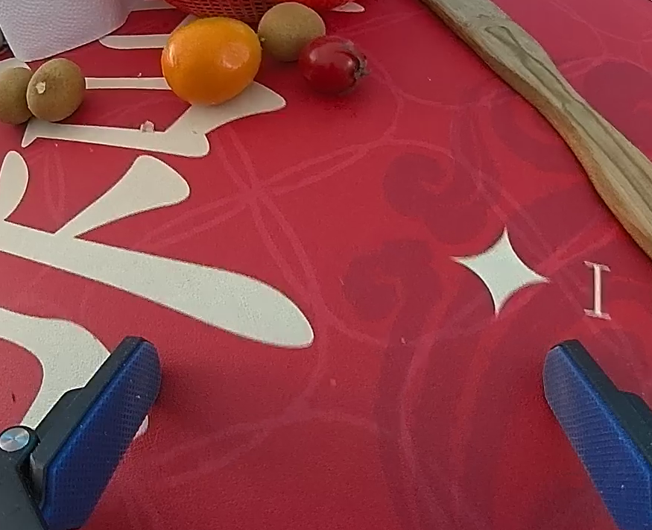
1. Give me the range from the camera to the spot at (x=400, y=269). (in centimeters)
13 cm
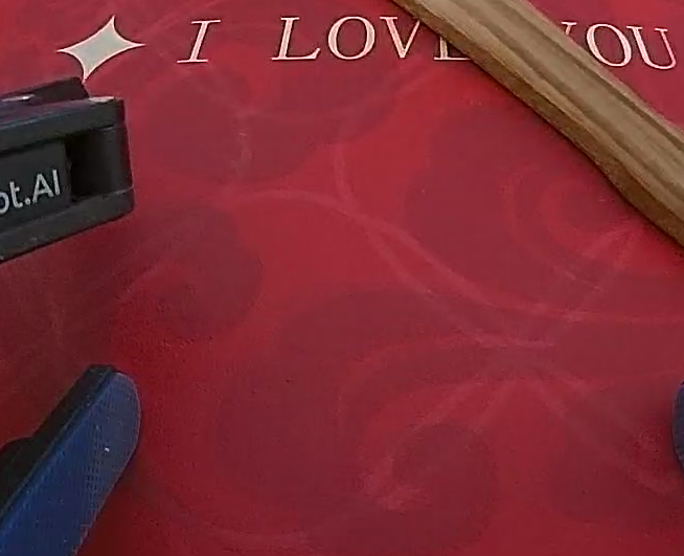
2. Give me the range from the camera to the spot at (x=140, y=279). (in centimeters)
15 cm
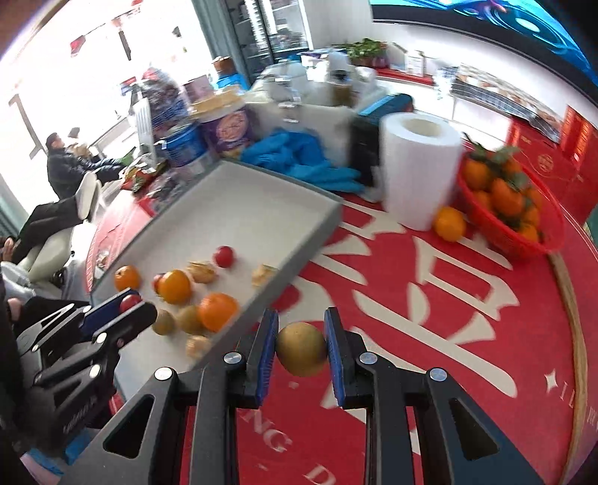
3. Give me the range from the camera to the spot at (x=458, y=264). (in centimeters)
19 cm
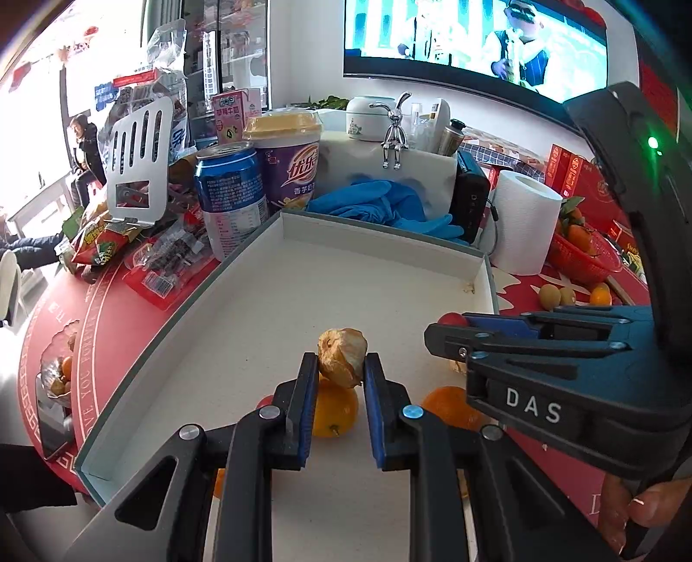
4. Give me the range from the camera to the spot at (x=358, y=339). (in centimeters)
11 cm
